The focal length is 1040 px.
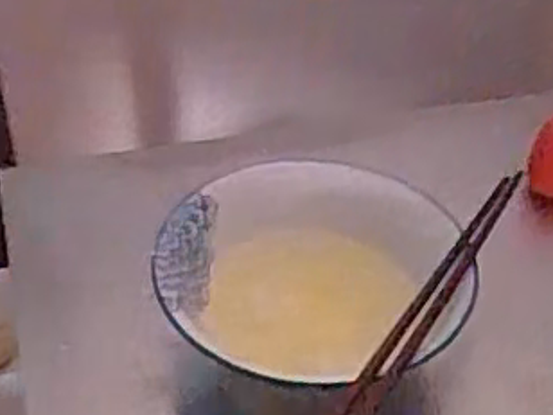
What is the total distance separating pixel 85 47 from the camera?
3.964 feet

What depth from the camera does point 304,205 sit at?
66.4cm

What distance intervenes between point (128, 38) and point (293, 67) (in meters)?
0.196

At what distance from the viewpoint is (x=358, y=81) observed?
1.261 meters

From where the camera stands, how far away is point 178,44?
1.196 m

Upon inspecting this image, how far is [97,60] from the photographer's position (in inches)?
48.02

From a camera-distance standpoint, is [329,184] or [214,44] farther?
[214,44]

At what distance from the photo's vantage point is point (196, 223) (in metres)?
0.646

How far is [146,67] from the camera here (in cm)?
122.4

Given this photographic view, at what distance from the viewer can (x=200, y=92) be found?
4.135 feet

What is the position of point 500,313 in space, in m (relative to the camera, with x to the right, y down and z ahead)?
(0.150, 0.071, 0.698)

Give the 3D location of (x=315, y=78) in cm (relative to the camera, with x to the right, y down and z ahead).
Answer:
(4.6, -15.3, 125.3)

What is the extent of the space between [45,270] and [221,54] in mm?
317

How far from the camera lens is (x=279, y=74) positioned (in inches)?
49.04

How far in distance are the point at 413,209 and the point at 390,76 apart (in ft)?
2.177

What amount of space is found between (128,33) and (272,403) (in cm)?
66.5

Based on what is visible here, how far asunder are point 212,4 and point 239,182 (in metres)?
0.518

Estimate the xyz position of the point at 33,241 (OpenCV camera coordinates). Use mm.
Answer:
(-262, 37, 1121)

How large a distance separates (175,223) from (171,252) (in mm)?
19
